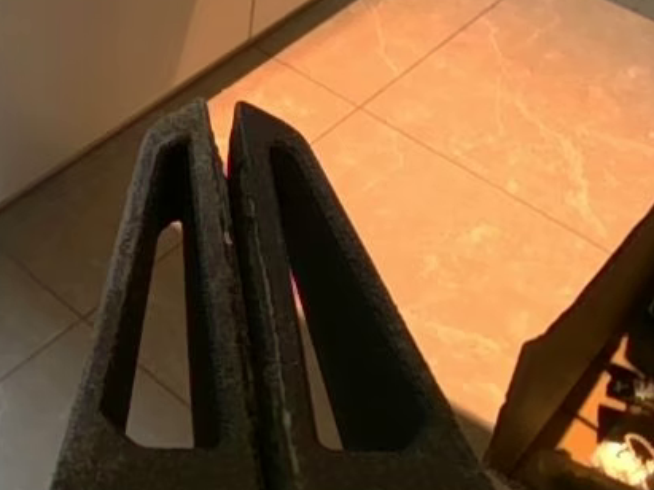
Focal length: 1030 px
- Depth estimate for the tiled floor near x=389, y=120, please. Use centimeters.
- The tiled floor near x=389, y=120 sits about 162.5 cm away.
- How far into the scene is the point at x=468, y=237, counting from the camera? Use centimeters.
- Depth: 148.1 cm.
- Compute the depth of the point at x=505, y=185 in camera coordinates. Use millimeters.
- It's about 1556 mm away.
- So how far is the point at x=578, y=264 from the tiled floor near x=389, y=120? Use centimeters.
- I get 36.0 cm.
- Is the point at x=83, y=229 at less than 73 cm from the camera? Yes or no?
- no
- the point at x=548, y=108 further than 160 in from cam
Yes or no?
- no
